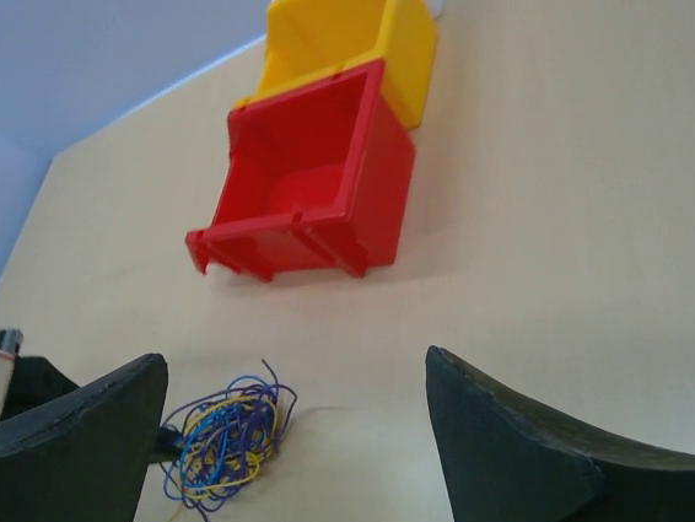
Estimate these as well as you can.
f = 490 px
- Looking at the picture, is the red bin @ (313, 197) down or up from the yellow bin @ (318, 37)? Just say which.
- down
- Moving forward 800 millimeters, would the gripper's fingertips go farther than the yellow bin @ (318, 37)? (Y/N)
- Y
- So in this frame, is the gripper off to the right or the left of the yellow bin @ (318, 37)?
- left
